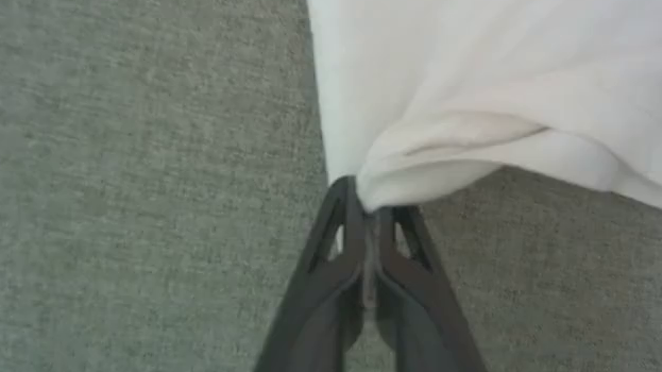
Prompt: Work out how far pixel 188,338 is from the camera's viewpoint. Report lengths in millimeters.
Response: 121 millimeters

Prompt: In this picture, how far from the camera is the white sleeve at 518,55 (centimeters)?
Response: 11.4 centimeters

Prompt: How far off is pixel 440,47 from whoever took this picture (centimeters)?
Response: 11.3 centimeters

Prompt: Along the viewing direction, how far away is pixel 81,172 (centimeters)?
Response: 11.4 centimeters

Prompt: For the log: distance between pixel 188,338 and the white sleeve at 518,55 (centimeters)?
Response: 9.6 centimeters

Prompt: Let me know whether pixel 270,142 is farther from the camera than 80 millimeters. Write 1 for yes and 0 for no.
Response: 1

